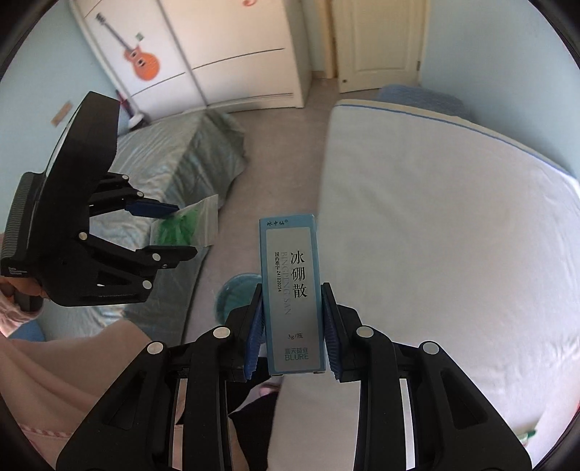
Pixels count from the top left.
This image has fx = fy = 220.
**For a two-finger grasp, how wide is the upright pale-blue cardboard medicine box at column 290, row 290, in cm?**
2.9 centimeters

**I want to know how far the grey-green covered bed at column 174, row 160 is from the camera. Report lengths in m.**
0.762 meters

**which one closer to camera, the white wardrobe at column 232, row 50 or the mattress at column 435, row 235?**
The mattress

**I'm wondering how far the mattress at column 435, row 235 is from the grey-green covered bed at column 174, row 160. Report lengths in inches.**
34.8 inches

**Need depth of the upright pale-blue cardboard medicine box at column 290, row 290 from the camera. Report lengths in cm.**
10.8 centimeters

